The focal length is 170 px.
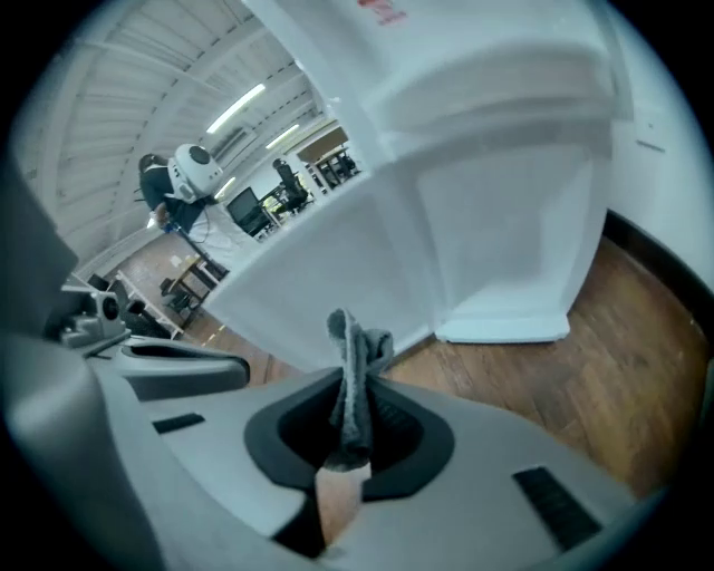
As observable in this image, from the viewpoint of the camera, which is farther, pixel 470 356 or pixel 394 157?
pixel 470 356

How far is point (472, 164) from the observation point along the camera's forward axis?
0.145 meters

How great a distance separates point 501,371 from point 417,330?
0.695ft

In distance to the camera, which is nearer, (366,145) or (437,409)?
(437,409)

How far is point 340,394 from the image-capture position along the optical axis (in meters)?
0.091

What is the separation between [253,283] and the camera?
0.209 m

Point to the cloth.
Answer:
(356,380)

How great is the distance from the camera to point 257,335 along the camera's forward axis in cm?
25.0

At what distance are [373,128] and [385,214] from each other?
0.094 metres

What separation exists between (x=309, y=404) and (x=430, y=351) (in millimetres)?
401

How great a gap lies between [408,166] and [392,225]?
74mm

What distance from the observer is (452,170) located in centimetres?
16.0

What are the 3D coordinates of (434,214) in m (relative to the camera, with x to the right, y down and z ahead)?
(0.108, -0.100, 0.214)

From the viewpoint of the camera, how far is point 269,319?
24.7cm

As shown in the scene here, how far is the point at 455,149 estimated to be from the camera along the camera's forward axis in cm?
13.6

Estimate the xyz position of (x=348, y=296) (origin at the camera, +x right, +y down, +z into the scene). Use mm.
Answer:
(-15, 17, 278)

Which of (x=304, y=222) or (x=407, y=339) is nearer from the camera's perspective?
(x=304, y=222)

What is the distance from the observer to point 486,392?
0.871 feet
